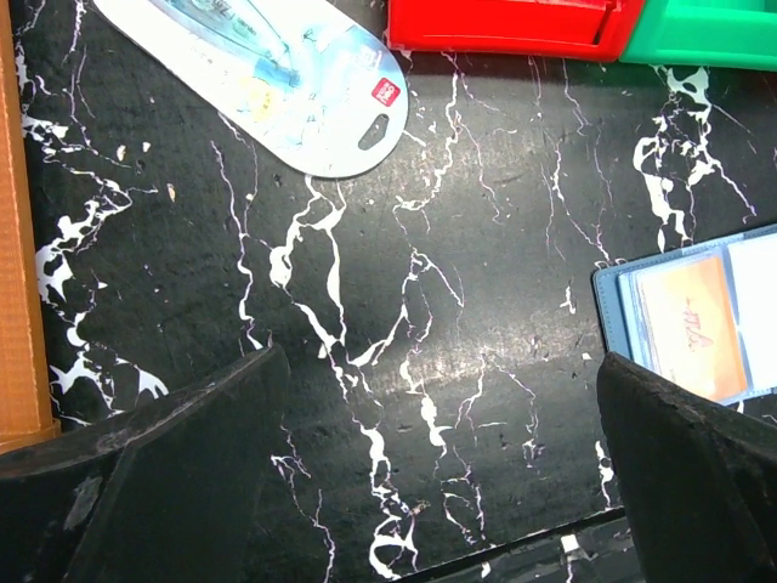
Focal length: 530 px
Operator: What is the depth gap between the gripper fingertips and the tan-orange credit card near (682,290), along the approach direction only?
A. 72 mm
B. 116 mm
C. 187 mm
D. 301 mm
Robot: B. 116 mm
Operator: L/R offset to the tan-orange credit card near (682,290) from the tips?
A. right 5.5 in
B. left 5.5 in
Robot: A. right 5.5 in
